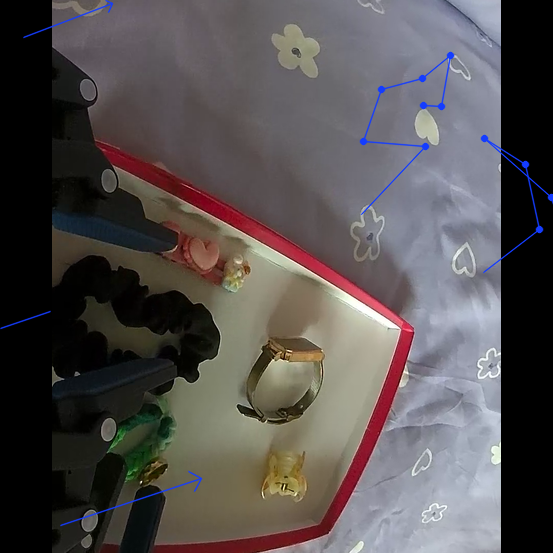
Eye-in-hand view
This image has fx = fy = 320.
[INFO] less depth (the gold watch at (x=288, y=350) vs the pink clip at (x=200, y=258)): pink clip
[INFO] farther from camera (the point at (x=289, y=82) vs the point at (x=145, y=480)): point at (x=289, y=82)
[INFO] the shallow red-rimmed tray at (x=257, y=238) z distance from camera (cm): 16.7
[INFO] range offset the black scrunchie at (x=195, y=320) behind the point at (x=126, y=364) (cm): 4.8
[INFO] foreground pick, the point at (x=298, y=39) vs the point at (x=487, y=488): point at (x=298, y=39)
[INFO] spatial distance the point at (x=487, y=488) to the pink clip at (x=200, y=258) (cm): 49.7
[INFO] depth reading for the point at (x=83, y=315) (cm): 12.5
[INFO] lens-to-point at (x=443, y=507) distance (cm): 33.2
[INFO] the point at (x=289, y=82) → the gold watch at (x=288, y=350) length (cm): 17.1
